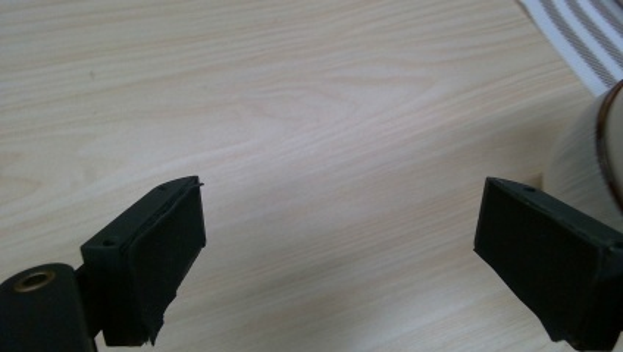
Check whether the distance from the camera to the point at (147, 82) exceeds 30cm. No.
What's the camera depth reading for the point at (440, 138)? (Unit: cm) 19.7cm.
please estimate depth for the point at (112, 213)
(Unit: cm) 16.5cm.
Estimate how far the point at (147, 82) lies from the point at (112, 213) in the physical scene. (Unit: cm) 8.4cm.
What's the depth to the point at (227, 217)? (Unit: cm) 16.9cm.
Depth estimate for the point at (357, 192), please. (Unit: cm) 18.0cm.
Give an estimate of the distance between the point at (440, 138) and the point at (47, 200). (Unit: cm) 22.3cm.
